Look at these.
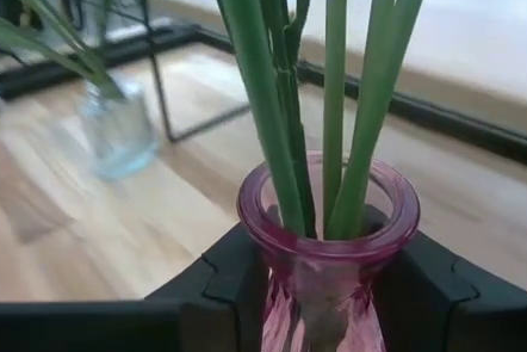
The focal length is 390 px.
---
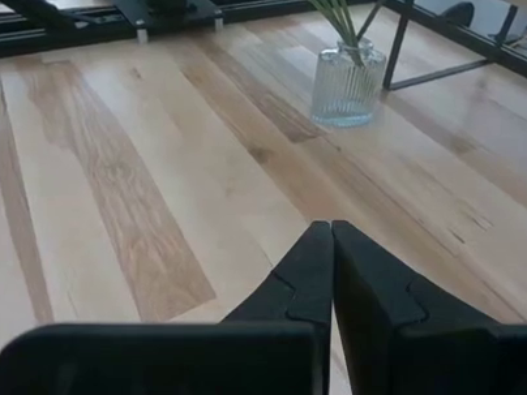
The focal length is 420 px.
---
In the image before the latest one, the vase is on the left.
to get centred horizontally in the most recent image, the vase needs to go left.
